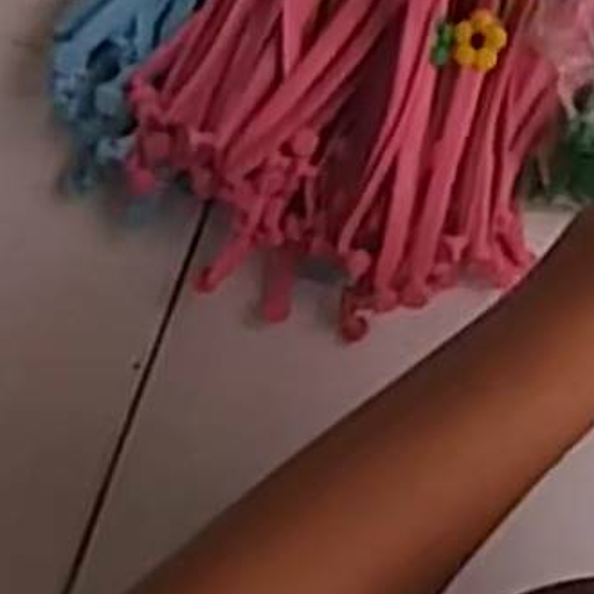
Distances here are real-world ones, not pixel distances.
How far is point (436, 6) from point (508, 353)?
0.291m

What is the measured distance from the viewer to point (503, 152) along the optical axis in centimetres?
62.5

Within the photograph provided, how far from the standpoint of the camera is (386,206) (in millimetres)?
616

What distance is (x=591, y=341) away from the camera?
0.316 meters

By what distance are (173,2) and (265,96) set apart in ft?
0.225

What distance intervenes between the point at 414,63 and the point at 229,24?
9.0 centimetres

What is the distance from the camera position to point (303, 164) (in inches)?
24.84

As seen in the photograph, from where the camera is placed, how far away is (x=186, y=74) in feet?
2.089

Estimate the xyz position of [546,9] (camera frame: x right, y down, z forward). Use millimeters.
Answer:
(109, -126, 622)

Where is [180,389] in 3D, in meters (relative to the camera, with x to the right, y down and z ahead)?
(-0.054, 0.044, 0.681)

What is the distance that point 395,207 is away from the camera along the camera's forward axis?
24.22 inches

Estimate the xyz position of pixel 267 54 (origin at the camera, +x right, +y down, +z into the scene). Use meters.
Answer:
(-0.012, -0.104, 0.621)

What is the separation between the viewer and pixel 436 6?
583 millimetres

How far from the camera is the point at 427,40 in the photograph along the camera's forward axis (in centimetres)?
58.8

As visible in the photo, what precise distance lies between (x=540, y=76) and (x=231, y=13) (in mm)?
138

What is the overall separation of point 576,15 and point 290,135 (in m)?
0.137

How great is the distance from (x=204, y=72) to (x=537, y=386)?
0.349 metres

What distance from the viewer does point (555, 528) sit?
0.636m
